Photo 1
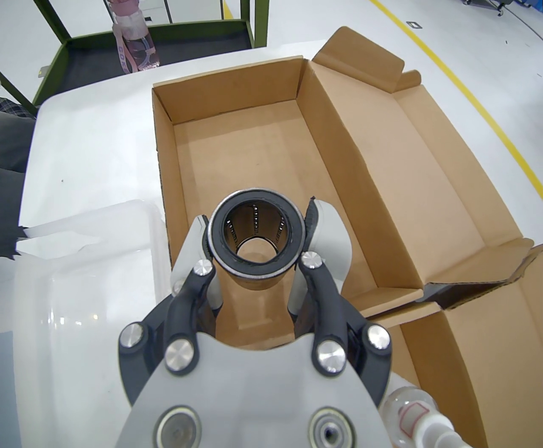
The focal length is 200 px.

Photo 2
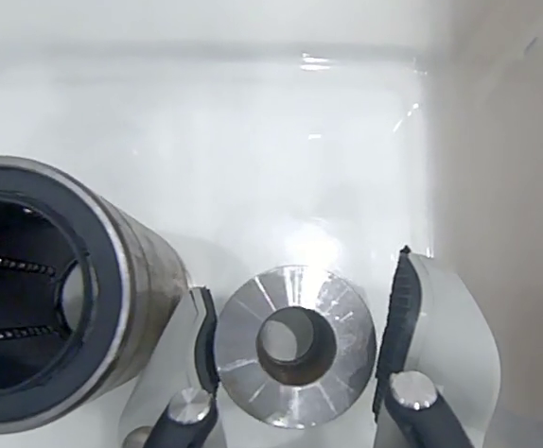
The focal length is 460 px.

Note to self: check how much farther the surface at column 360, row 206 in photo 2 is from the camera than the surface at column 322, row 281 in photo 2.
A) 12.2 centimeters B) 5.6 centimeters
B)
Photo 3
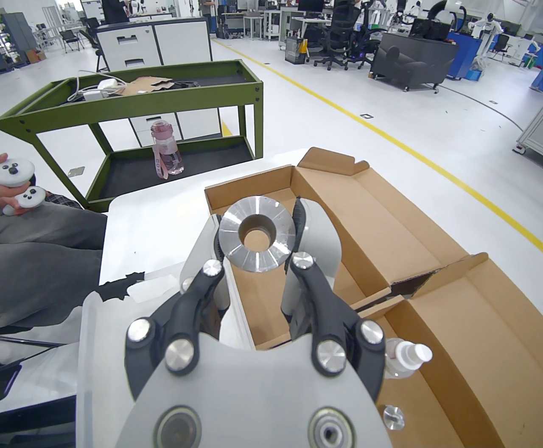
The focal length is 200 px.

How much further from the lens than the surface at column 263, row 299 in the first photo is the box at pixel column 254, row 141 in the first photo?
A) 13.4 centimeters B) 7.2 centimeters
B)
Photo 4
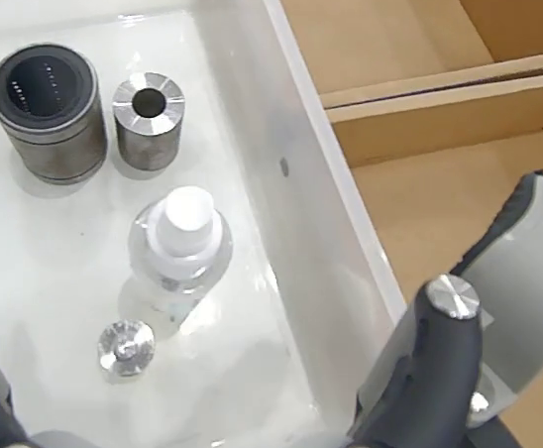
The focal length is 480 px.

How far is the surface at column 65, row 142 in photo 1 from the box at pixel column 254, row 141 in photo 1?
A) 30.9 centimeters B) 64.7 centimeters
A)
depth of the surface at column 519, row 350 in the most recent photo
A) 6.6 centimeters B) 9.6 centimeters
B)
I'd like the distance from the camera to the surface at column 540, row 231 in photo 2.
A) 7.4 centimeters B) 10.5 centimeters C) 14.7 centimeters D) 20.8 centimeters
B)
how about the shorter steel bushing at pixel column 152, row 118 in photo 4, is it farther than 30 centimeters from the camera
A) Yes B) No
B)
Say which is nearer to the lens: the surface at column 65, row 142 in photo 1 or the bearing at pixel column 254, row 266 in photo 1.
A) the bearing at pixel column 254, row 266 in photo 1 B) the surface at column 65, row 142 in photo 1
A)
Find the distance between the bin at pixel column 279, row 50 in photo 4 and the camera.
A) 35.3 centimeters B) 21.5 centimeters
B)
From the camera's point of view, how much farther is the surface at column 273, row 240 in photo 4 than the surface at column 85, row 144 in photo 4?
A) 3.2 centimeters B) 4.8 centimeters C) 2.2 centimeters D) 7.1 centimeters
B)
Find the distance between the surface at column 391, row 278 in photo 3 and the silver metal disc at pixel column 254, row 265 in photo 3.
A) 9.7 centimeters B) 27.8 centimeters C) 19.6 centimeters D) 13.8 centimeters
B)
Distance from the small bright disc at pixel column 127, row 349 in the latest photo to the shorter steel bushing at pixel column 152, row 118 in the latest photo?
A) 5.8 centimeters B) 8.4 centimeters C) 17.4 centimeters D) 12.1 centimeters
D)
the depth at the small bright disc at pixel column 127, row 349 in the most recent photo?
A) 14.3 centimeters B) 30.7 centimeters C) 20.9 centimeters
C)
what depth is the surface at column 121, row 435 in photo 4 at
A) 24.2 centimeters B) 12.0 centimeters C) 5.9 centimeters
A)
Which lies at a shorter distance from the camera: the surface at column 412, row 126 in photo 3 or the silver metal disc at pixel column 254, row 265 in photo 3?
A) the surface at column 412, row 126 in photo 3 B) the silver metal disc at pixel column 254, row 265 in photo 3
B)
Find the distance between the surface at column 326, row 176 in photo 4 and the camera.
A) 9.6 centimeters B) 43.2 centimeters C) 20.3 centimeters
C)
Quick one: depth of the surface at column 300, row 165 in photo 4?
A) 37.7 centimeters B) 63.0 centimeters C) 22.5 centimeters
C)
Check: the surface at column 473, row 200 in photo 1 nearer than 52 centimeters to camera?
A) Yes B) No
A)
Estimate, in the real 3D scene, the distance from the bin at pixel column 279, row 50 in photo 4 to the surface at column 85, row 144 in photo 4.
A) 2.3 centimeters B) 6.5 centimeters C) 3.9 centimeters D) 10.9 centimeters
D)
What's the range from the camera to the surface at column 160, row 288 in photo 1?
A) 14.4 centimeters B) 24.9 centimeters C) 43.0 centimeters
A)
